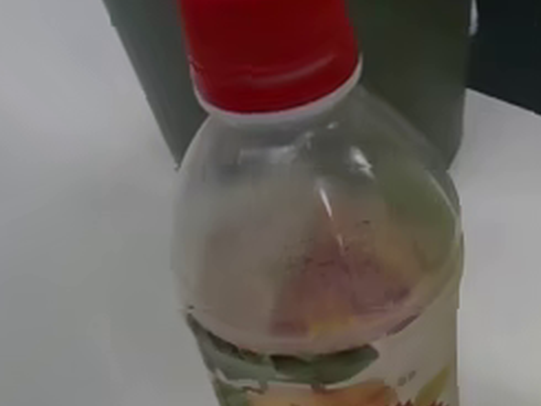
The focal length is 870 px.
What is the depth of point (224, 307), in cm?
17.7
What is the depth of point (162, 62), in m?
0.374
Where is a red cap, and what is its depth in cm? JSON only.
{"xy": [274, 16], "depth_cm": 14.4}
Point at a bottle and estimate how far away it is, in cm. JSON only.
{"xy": [314, 261], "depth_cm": 17.0}
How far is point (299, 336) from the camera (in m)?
0.176
